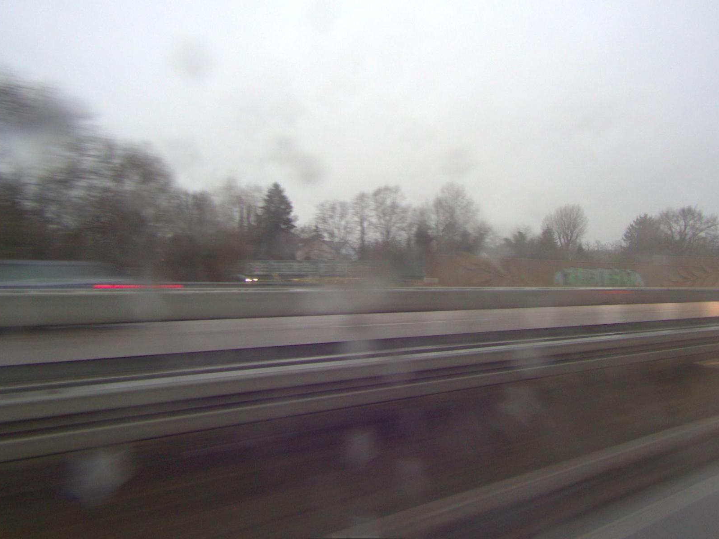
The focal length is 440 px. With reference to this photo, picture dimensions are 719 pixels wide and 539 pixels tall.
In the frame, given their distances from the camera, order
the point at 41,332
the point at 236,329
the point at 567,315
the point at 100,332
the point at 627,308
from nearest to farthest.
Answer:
the point at 41,332
the point at 100,332
the point at 236,329
the point at 567,315
the point at 627,308

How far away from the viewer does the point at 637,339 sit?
5.22 m

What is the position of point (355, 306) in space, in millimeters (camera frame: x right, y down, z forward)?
(-29, 277, 3428)

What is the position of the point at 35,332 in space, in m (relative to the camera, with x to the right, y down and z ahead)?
(-1.78, 0.33, 2.41)

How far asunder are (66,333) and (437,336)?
321 cm

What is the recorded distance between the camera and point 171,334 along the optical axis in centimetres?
275

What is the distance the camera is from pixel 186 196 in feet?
106

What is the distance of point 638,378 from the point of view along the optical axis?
5.75 metres

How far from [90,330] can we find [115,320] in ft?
0.59

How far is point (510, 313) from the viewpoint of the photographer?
4193 millimetres

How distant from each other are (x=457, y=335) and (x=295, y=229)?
70.5 metres

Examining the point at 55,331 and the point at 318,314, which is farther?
the point at 318,314

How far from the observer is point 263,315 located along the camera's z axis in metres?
3.08

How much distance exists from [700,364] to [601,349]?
3478 mm

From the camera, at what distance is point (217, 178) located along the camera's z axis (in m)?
38.8

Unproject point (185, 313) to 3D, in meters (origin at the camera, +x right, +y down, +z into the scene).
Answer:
(-1.11, 0.27, 2.81)

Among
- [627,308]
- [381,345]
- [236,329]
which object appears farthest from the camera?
[627,308]

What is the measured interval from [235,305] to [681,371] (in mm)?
6315

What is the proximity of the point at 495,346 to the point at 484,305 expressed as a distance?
0.39m

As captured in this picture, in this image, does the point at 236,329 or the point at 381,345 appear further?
the point at 381,345

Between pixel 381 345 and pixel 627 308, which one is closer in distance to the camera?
pixel 381 345

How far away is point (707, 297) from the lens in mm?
6372

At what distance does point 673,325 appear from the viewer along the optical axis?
6388 mm
